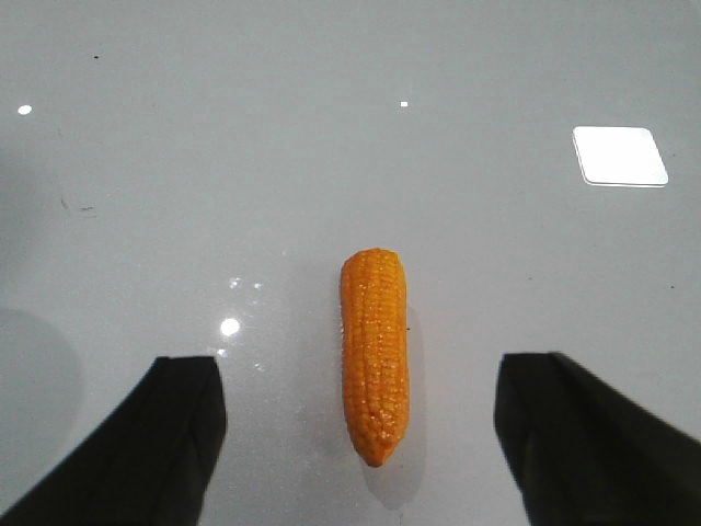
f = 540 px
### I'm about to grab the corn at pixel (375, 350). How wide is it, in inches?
1.5

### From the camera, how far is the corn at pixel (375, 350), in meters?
0.315

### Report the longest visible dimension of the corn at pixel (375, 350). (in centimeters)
13.4

